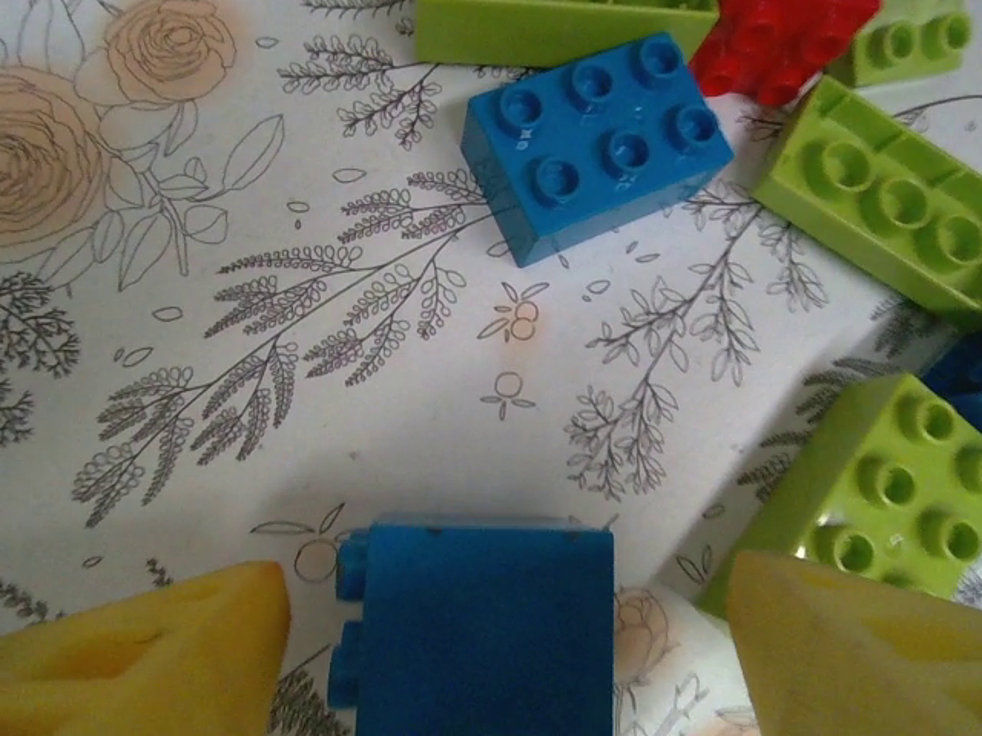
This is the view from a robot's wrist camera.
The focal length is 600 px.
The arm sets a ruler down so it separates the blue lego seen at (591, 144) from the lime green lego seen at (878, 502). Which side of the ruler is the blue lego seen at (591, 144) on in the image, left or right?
left
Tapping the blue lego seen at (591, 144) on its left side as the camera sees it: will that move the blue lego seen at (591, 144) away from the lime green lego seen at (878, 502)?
no
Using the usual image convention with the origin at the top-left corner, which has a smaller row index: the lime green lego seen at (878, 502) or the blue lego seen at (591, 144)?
the blue lego
